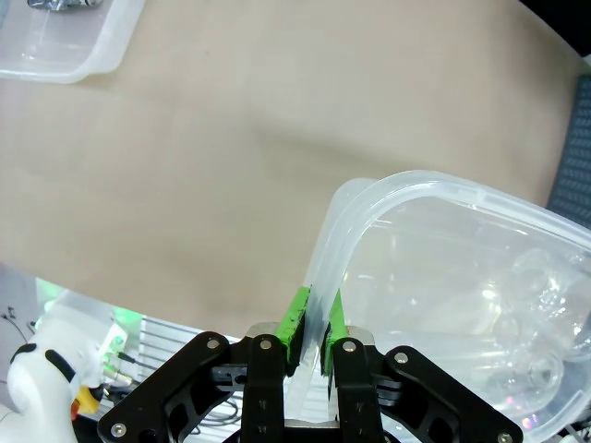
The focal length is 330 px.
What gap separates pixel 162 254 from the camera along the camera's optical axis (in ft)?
1.284

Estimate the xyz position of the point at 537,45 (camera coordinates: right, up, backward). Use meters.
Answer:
(0.364, 0.272, -0.354)

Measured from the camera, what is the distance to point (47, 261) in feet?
1.236

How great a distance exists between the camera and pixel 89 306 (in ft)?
1.681

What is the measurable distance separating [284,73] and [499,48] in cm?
30.0

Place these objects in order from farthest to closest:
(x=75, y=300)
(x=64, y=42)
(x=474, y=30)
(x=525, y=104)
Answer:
(x=75, y=300) → (x=525, y=104) → (x=474, y=30) → (x=64, y=42)

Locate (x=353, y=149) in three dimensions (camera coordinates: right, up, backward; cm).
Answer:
(6.7, 9.0, -37.7)

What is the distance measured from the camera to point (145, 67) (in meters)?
0.324

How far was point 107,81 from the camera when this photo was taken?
0.322 meters

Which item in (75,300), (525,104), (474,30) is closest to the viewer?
(474,30)

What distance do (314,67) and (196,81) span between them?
13.2cm

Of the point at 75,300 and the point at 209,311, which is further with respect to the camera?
the point at 75,300

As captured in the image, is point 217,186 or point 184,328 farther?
point 184,328

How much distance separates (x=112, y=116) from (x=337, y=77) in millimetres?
264

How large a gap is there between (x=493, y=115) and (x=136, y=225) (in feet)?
1.590

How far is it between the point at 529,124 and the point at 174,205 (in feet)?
1.636

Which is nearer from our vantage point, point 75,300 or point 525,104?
point 525,104

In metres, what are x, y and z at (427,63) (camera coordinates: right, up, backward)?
(0.160, 0.199, -0.353)

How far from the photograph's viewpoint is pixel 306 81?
349mm

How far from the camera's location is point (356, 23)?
1.091 ft

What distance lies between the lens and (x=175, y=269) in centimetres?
39.9

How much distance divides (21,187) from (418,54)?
0.542 metres

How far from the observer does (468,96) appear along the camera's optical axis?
1.214 ft
